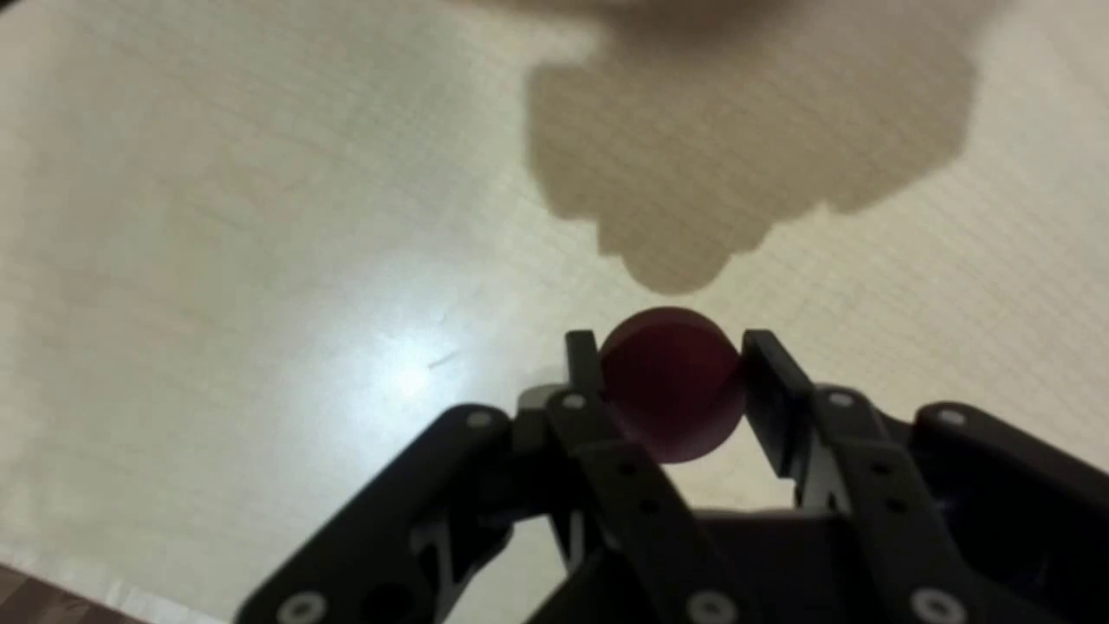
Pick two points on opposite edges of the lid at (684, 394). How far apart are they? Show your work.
Physical size ≈ 4.1 cm
Edge pixels: (626, 319), (722, 443)
Size in the image = √((722 - 626)² + (443 - 319)²) = 157 px
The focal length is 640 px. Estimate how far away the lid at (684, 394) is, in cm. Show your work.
Depth = focal length × physical size / size in the image = 640 × 4.1 / 157 = 16.7 cm
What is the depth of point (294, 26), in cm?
20.0
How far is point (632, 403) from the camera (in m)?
0.17
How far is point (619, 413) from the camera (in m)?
0.17
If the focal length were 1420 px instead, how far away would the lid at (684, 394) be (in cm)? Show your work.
Depth = focal length × physical size / size in the image = 1420 × 4.1 / 157 = 37.1 cm
